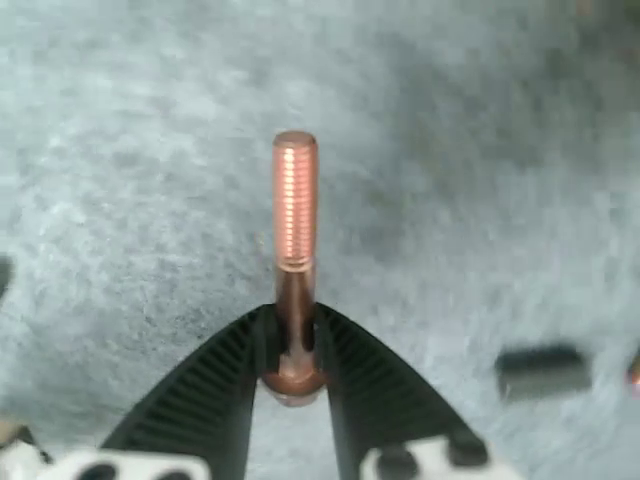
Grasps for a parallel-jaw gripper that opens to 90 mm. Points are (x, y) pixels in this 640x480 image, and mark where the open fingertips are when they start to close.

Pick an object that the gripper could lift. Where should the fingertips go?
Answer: [[446, 349], [624, 384]]

